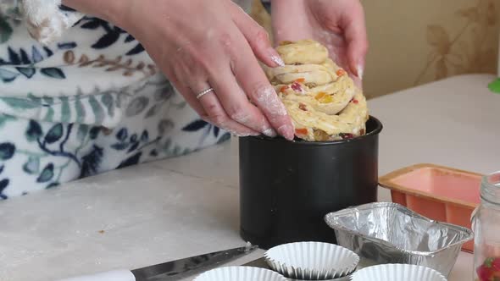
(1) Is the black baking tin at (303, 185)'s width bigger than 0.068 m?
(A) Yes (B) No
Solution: A
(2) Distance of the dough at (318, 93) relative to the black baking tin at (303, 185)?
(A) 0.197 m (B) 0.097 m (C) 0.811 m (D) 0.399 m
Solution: B
